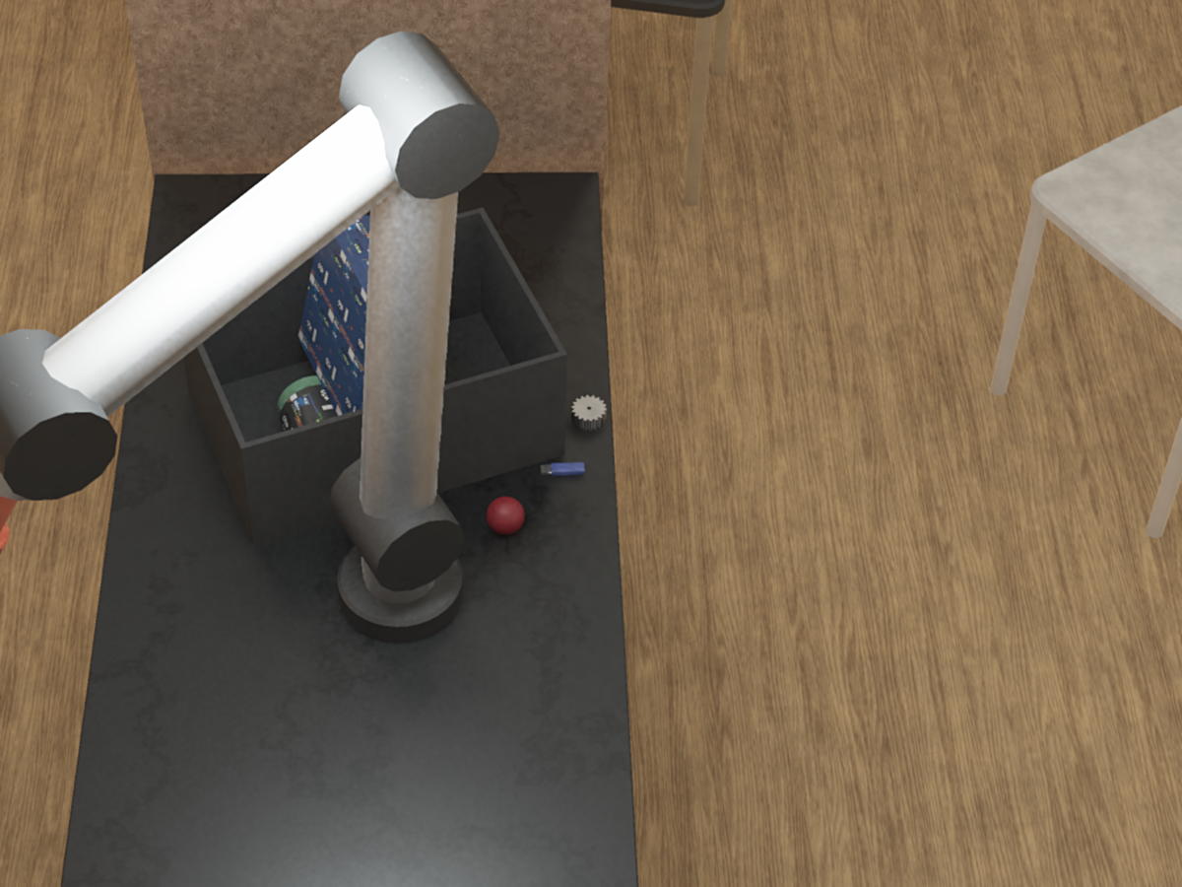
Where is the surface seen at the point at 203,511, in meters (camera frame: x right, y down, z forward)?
(-0.444, 0.077, 2.658)

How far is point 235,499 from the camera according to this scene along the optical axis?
8.701 ft

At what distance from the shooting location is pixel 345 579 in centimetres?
255.3

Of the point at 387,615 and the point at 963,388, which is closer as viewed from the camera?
the point at 387,615

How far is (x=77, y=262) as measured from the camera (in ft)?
13.558

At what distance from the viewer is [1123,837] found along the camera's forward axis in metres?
3.391

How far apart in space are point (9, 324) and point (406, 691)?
70.62 inches

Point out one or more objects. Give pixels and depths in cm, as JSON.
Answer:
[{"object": "gear", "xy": [588, 413], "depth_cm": 274.8}, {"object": "plug", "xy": [562, 469], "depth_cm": 270.0}]

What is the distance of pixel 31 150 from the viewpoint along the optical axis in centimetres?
432.8

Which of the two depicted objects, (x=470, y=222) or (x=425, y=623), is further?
(x=470, y=222)

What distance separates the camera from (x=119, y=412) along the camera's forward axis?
12.784 feet

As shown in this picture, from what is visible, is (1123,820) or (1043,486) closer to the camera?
(1123,820)

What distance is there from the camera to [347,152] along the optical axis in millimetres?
2052

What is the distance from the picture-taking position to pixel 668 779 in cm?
343.8

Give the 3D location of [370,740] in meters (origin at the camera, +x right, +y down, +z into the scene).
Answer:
(-0.233, 0.314, 2.454)

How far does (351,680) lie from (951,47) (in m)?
2.529

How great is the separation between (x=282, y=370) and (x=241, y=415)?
86mm

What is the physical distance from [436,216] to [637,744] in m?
1.506
